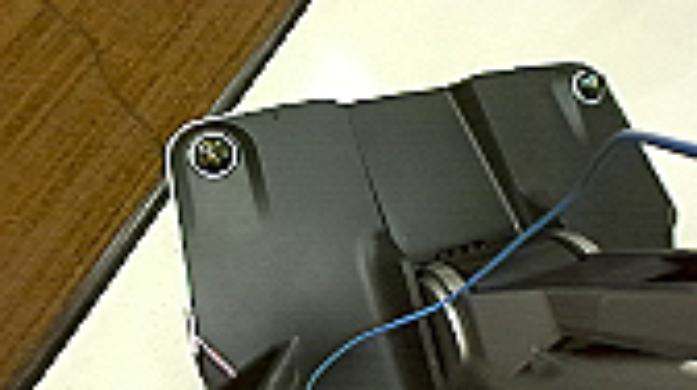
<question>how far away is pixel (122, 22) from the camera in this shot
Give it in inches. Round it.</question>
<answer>28 in</answer>
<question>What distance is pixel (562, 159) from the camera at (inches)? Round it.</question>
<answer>21 in</answer>
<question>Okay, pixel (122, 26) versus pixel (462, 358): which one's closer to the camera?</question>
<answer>pixel (462, 358)</answer>
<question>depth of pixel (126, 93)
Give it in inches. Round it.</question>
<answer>27 in</answer>
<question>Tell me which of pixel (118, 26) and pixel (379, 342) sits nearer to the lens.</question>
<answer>pixel (379, 342)</answer>
